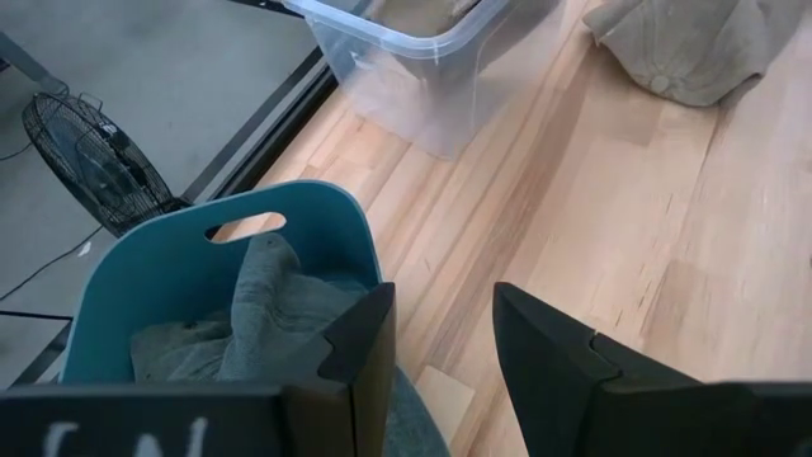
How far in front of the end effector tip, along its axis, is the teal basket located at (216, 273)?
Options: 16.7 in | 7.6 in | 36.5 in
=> 7.6 in
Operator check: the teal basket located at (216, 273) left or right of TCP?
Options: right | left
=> left
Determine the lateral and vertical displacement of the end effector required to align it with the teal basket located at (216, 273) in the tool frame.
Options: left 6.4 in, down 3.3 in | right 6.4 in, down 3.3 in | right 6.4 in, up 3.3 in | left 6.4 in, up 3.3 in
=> left 6.4 in, down 3.3 in
